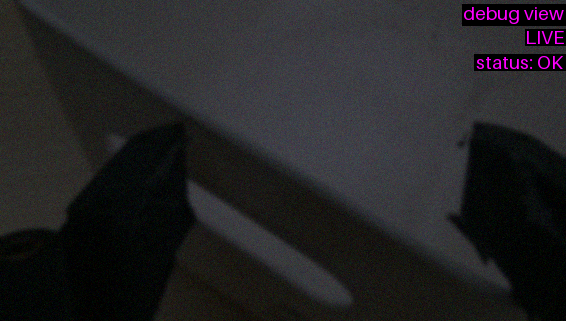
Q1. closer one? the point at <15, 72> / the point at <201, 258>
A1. The point at <201, 258>.

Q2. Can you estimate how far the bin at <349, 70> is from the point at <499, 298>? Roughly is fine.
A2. 230 millimetres.

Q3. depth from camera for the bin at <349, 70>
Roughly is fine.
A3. 296 millimetres.

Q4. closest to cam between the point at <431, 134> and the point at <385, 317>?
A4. The point at <385, 317>.

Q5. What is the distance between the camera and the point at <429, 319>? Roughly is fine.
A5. 101 millimetres.

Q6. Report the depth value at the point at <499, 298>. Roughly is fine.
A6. 82 millimetres.

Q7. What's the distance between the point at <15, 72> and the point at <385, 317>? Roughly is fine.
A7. 254 millimetres.

